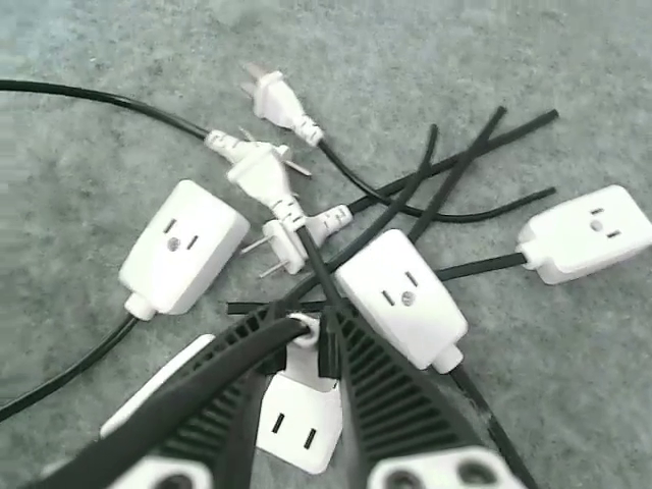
the spot at pixel (252, 64) depth:
9.4 inches
the spot at pixel (633, 140)-the spot at pixel (131, 253) closer to camera:
the spot at pixel (131, 253)
distance camera to the spot at pixel (175, 68):
9.9 inches
camera range to the spot at pixel (417, 40):
10.5 inches
the spot at pixel (431, 253) camera depth:
8.3 inches
range to the spot at pixel (159, 240):
7.2 inches
